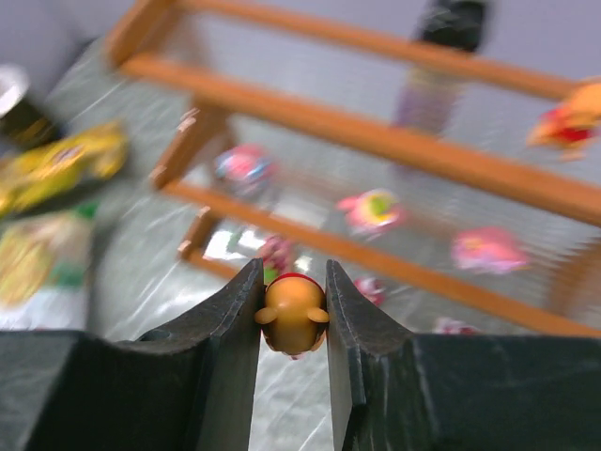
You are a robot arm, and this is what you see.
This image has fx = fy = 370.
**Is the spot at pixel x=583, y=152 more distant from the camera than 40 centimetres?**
no

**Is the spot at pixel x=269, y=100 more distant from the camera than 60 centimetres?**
no

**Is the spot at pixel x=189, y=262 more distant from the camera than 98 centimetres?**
no

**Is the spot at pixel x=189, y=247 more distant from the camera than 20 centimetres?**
yes

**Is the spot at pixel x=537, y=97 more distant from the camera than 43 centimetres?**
no

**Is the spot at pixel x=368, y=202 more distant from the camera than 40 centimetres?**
no

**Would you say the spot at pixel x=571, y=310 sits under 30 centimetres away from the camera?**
no

